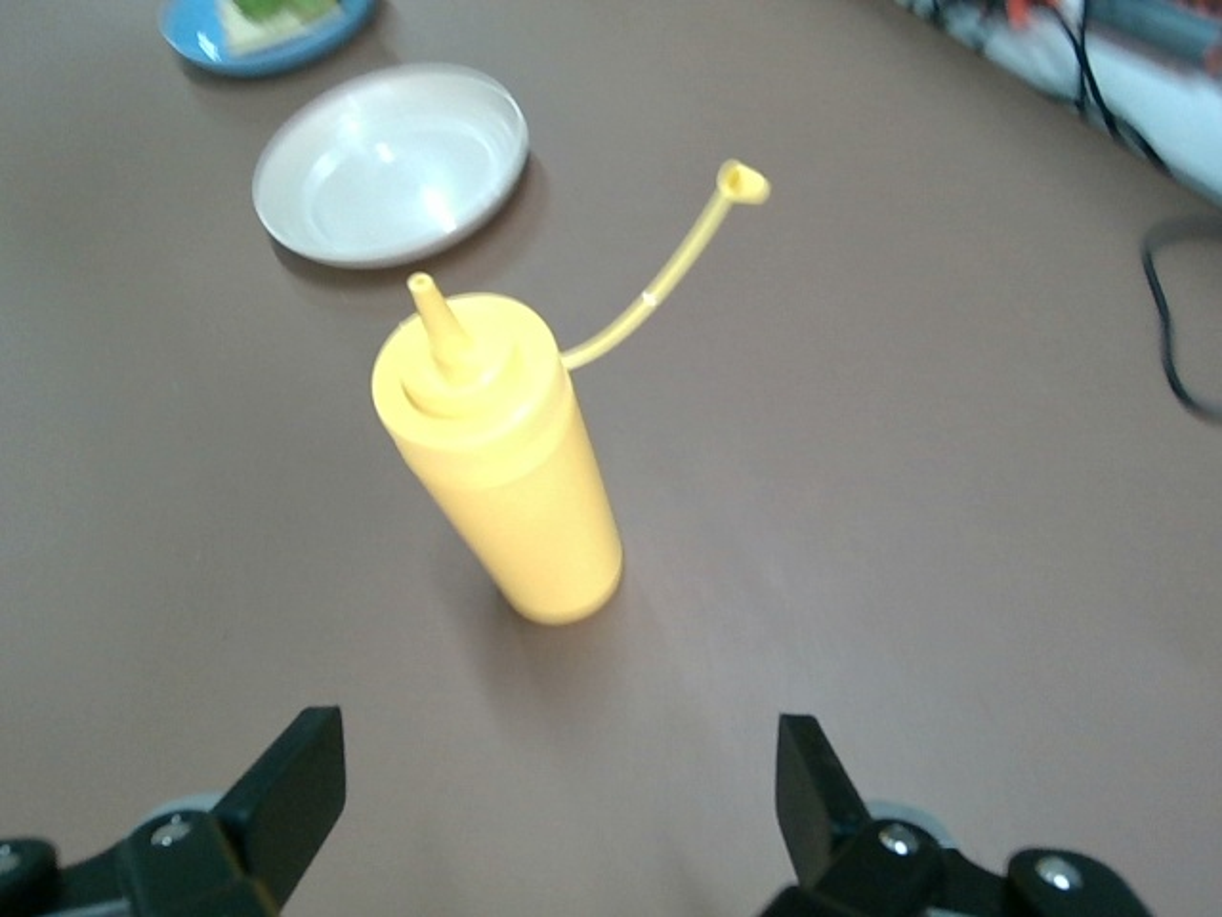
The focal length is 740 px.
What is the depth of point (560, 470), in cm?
25.1
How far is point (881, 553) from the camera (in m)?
0.355
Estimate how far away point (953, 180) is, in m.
0.474
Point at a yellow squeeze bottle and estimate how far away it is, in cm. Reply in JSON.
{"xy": [472, 386], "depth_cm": 22.0}
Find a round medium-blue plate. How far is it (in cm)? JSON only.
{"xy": [193, 29], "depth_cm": 67.2}
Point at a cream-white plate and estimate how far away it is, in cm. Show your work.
Pixel: (401, 161)
Edges: (261, 223), (519, 112)
Size in pixels = sqrt((519 - 261)^2 + (223 - 112)^2) = 281 px
Real size ≈ 20.1 cm
Depth = focal length * real size / size in pixels = 740 * 20.1 / 281 = 52.9 cm
